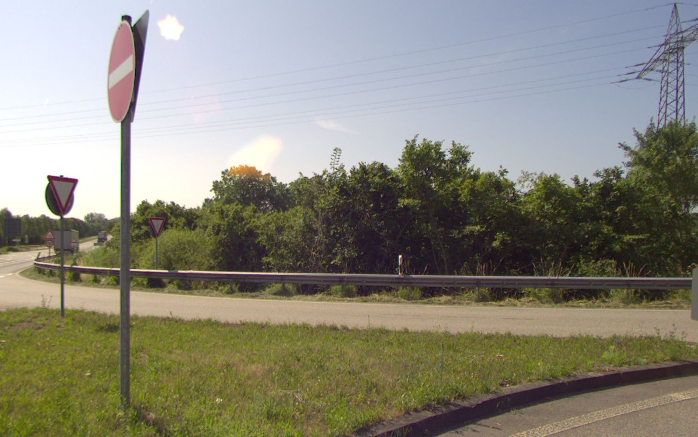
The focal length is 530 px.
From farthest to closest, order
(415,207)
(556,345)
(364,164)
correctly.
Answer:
(364,164) > (415,207) > (556,345)

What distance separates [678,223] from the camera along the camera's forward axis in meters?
27.1

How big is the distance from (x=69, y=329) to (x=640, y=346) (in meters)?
8.74

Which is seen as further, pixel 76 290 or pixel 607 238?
pixel 607 238

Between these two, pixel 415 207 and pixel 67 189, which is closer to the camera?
pixel 67 189

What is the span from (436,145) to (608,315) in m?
10.2

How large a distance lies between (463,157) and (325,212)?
5930 millimetres

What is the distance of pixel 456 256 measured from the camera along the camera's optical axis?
25193 mm

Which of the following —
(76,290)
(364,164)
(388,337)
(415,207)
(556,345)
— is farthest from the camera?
(364,164)

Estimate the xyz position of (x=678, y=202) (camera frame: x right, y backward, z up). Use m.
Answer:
(15.20, -26.81, 0.64)

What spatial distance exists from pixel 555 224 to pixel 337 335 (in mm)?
18670

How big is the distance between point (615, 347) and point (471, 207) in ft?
58.7

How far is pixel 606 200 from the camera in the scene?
2562 centimetres

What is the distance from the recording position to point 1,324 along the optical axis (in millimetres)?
8530

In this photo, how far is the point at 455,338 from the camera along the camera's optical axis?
861cm

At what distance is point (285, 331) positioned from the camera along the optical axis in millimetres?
8734

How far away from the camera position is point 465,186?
24.2 meters

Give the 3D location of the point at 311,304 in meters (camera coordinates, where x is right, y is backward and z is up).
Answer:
(-1.03, -14.54, -2.27)

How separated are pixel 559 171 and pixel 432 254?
20.3ft

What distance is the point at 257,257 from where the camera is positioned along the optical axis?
27.0m

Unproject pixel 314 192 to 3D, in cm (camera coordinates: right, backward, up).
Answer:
(-165, -2485, 114)

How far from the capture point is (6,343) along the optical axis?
694 centimetres
